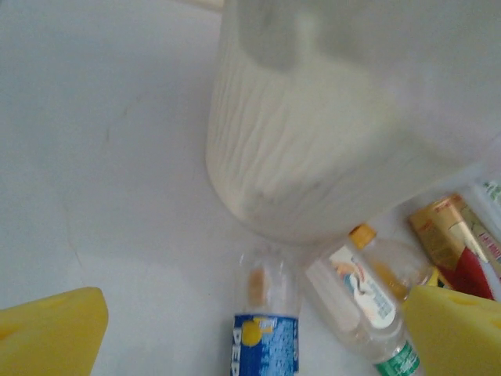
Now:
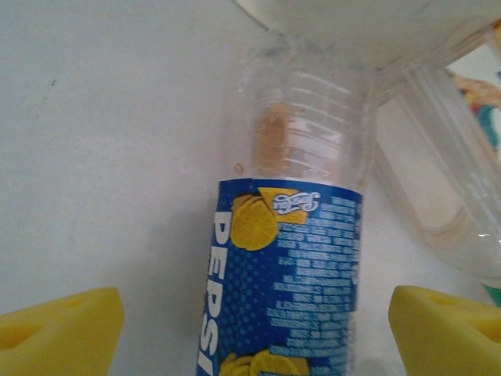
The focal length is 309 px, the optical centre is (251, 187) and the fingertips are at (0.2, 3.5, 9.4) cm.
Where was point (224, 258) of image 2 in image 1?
[239, 350]
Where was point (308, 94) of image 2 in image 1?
[272, 270]
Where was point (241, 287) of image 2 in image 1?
[247, 363]
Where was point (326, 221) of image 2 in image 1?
[280, 331]
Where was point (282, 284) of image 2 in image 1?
[264, 360]
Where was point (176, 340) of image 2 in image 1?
out of view
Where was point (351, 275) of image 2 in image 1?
[293, 355]
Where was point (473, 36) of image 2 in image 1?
[339, 242]
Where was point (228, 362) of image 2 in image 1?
out of view
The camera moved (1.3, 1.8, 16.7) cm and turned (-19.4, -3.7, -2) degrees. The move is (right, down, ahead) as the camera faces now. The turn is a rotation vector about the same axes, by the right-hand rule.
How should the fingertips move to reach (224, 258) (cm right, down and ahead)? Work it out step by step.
Match in image 1: (239, 350)
Lens distortion: small
Without the rotation = (239, 350) rotated by (19.4, 3.7, 2) degrees = (256, 232)
Shift in x = 256 - 224 = 32 px
Pixels from centre = 256 - 251 = 5 px
Depth = (focal length * move right - pixels from centre * move ahead) / shift = (309 * 1.3 - 5 * 16.7) / 32 = (401.7 - 83.5) / 32 = 318.2 / 32 = 9.9 cm
Right of the camera = (x - centre x) * depth / focal length = (224 - 251) * 9.9 / 309 = -0.9 cm
Down from the camera = (y - centre y) * depth / focal length = (258 - 187) * 9.9 / 309 = 2.3 cm
From the fingertips = (right, down, depth) - fingertips = (-0.9, 2.3, 9.9) - (0.2, 3.5, 9.4) = (-1.1, -1.2, 0.5) cm
Would the fingertips close on that exact spot? maybe
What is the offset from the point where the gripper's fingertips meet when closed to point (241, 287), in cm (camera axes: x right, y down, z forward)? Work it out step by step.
Match in image 1: (247, 363)
Lens distortion: too large to triangulate
Depth ~ 9.6 cm
Right of the camera = (x - centre x) * depth / focal length = (241 - 251) * 9.6 / 309 = -0.3 cm
Down from the camera = (y - centre y) * depth / focal length = (287 - 187) * 9.6 / 309 = 3.1 cm
From the fingertips = (right, down, depth) - fingertips = (-0.3, 3.1, 9.6) - (0.2, 3.5, 9.4) = (-0.5, -0.4, 0.2) cm
Would the fingertips close on that exact spot? yes
